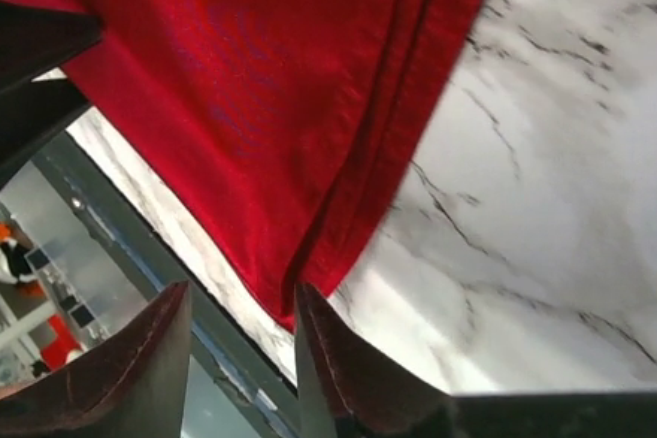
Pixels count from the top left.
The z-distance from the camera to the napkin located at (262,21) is 14 centimeters.
